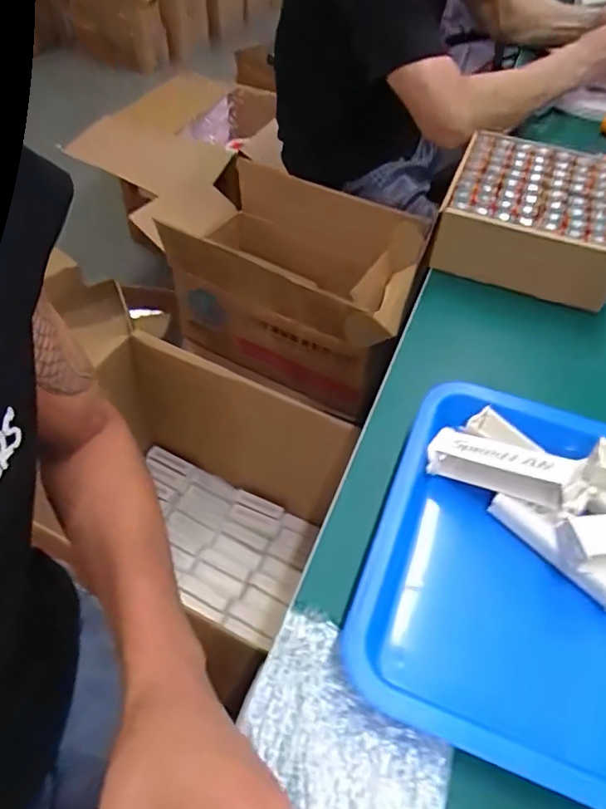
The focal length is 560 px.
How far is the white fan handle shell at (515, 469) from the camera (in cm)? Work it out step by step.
Opposite edges: (426, 450), (586, 488)
Physical size ≈ 11.7 cm
Size in the image = √((586 − 426)² + (488 − 450)²) = 164 px
Distance from the camera = focal length × physical size / size in the image = 560 × 11.7 / 164 = 40.0 cm
